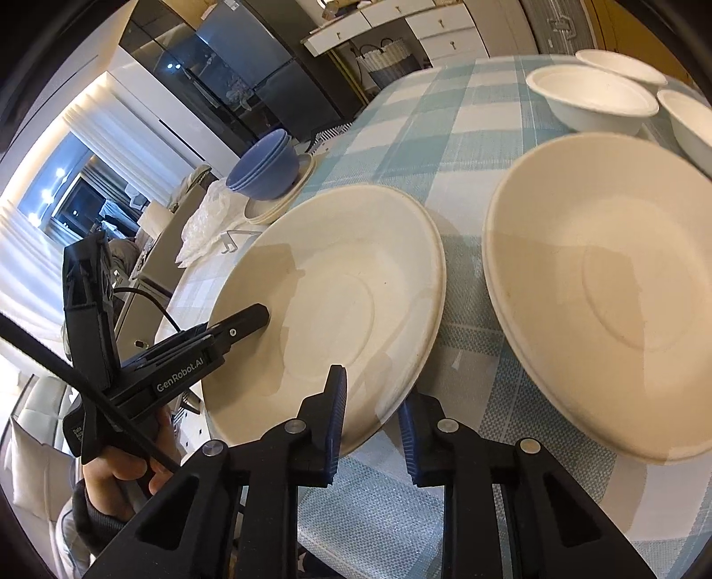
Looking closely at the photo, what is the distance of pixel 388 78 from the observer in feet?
3.987

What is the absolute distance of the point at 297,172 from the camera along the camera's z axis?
508 millimetres

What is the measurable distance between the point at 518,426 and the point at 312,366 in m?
0.127

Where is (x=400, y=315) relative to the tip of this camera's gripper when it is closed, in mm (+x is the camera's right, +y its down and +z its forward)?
(16, -33, 23)

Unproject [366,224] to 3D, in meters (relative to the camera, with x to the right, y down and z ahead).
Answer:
(-0.001, -0.057, 0.178)

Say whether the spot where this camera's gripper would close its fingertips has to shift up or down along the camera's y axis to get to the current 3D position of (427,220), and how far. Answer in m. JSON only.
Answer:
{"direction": "up", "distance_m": 0.081}

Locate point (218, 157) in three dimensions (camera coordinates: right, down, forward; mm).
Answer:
(-1582, -1593, 2231)

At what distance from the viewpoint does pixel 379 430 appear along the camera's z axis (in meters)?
0.137

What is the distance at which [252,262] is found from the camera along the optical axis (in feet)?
0.695

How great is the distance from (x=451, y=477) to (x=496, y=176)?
0.662 ft

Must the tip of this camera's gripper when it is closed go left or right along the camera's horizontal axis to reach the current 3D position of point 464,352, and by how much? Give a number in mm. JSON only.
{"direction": "right", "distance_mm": 49}

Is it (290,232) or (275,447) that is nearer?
(275,447)

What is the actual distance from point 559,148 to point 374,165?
7.82 inches

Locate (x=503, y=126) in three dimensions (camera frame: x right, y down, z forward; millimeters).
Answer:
(132, -179, 199)

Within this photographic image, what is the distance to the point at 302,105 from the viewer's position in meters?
1.506

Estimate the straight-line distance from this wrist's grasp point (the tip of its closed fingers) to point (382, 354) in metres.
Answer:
0.025

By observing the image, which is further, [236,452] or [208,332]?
[208,332]

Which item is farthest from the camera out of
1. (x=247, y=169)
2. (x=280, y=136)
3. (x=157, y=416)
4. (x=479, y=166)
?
(x=247, y=169)

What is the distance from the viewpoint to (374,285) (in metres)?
0.174

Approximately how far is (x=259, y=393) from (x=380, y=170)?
0.234 m

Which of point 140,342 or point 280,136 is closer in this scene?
point 280,136

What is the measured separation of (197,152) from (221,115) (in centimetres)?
69.8

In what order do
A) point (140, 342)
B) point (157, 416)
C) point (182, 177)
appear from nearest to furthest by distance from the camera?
point (157, 416), point (140, 342), point (182, 177)

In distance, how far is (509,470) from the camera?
0.062 meters

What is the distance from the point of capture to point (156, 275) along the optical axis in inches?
31.24

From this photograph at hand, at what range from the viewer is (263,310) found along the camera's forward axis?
0.205 metres

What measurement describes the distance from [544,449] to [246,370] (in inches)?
7.63
